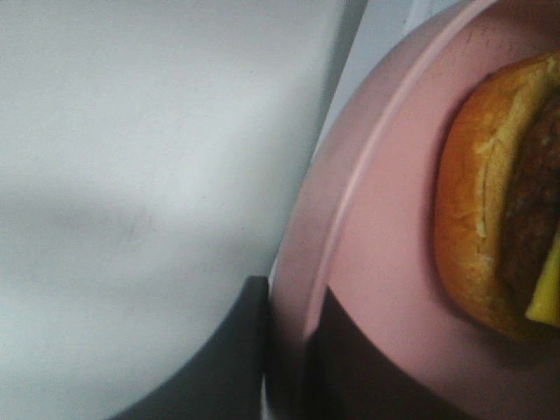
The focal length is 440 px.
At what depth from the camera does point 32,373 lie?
0.524ft

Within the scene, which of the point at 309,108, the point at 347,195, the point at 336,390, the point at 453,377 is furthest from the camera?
the point at 309,108

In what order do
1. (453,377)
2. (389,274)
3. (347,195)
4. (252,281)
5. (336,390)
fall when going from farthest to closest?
(453,377)
(389,274)
(252,281)
(347,195)
(336,390)

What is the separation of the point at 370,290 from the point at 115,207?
0.319 feet

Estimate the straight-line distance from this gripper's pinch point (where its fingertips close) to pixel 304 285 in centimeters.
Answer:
3.3

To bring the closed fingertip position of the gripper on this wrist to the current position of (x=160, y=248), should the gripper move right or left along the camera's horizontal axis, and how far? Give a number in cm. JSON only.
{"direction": "left", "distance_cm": 4.8}

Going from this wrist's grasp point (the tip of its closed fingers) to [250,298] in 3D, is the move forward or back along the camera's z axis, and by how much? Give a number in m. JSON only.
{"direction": "back", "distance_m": 0.020}

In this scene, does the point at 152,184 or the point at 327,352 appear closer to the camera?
the point at 327,352

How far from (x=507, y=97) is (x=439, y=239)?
0.161 feet

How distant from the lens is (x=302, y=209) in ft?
0.333

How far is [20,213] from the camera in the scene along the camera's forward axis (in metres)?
0.149

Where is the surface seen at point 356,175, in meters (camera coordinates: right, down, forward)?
(0.015, -0.004, 0.088)

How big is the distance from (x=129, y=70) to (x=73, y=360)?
110mm

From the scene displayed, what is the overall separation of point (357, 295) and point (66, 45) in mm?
126

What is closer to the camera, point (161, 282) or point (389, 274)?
point (389, 274)

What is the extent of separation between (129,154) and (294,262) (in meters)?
0.095

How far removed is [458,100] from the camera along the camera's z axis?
145 millimetres

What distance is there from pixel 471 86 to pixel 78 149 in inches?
5.35

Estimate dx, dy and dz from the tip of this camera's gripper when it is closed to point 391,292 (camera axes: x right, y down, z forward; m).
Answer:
(0.037, 0.002, 0.026)

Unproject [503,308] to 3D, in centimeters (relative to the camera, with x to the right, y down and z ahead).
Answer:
(6.9, 3.5, 13.6)

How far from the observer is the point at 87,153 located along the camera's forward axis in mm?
156

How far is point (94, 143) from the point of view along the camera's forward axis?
0.157 m

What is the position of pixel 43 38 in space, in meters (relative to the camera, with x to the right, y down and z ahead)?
(-0.077, -0.051, 0.143)

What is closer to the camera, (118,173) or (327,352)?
(327,352)

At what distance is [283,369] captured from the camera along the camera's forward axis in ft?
0.304

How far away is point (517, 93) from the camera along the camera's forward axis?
0.440 ft

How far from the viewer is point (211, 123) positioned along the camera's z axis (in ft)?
0.584
